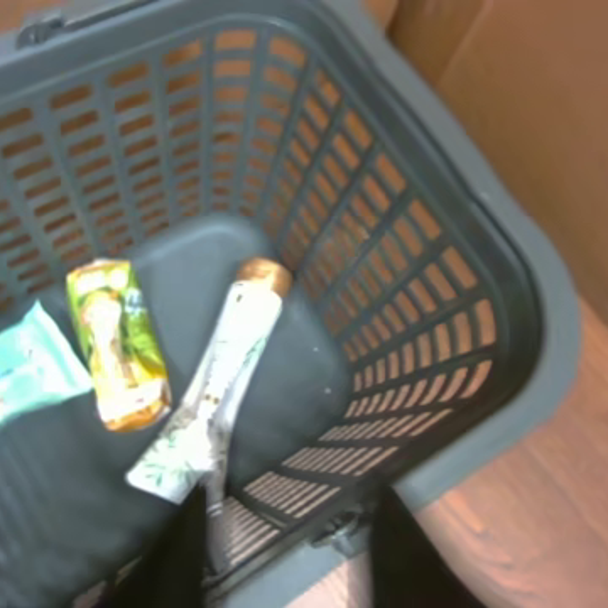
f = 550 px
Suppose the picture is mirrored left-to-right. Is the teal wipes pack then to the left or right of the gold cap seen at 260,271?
Right.

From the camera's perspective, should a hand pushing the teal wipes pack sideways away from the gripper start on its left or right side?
Right.

